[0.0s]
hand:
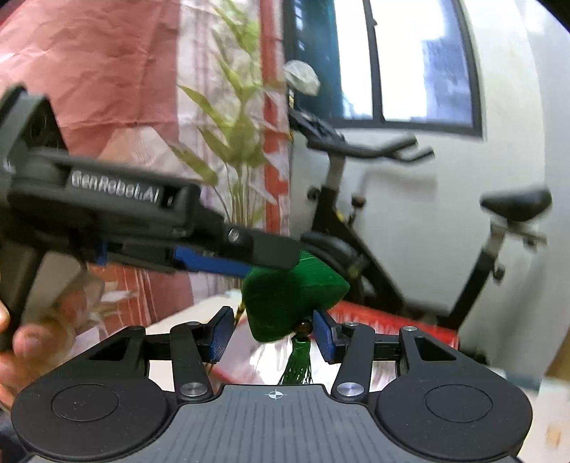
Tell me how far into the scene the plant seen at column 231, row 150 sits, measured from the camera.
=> 64.7 centimetres
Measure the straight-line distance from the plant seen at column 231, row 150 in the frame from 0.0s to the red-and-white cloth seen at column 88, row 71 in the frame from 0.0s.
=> 41.2 centimetres
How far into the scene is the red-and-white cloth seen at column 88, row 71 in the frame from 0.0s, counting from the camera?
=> 32.2 centimetres
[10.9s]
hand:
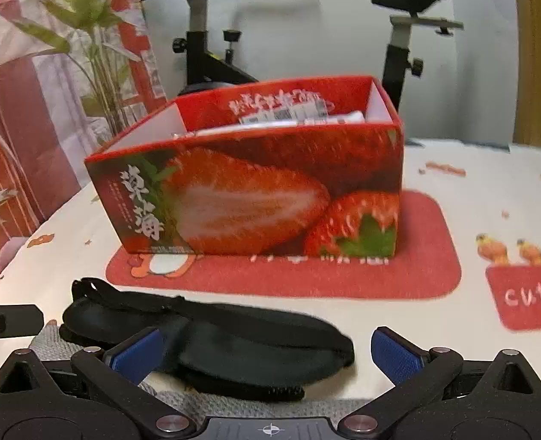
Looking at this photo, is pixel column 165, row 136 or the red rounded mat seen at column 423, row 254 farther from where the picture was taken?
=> pixel column 165, row 136
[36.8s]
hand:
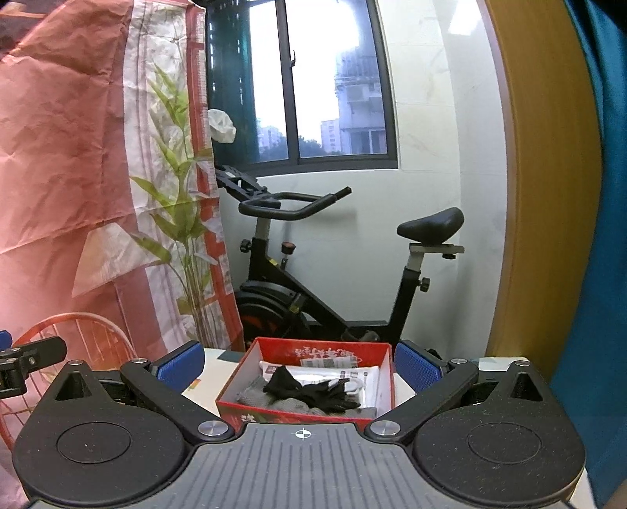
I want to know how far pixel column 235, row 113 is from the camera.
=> 143.8 centimetres
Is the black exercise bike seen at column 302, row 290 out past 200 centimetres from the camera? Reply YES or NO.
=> NO
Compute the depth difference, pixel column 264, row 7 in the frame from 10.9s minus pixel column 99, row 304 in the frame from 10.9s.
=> 75.2 centimetres
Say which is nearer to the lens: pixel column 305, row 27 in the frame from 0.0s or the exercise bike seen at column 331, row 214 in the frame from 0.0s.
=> the exercise bike seen at column 331, row 214 in the frame from 0.0s
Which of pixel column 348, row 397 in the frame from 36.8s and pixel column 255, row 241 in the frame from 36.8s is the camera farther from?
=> pixel column 255, row 241 in the frame from 36.8s
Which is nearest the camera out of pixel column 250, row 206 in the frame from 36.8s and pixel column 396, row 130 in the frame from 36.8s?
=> pixel column 250, row 206 in the frame from 36.8s
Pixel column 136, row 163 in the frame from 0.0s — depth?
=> 46.2 centimetres
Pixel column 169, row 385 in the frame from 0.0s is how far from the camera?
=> 39.5 centimetres
